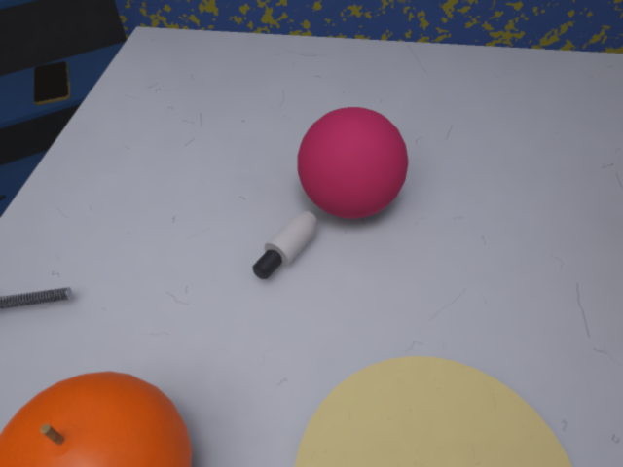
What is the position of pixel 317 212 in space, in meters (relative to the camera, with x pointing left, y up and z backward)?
(-0.003, 0.011, -0.274)

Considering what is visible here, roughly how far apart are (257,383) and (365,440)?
0.165 ft

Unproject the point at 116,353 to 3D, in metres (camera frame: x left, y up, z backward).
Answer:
(0.086, -0.053, -0.221)

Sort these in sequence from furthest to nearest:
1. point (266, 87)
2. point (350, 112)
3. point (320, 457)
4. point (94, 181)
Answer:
point (266, 87) → point (94, 181) → point (350, 112) → point (320, 457)

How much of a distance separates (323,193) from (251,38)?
0.21 m

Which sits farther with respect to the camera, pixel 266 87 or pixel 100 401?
pixel 266 87

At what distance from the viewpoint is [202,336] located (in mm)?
227

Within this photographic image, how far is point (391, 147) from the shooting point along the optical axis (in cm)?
23.5

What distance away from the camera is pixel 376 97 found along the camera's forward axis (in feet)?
1.12

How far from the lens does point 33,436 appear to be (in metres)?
0.14

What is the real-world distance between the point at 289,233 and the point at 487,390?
112 mm

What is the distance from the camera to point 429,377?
0.684 feet

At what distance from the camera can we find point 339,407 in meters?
0.20

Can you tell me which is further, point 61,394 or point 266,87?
point 266,87

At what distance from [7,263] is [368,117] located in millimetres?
196

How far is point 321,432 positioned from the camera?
0.19 m

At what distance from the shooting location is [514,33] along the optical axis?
0.37 meters
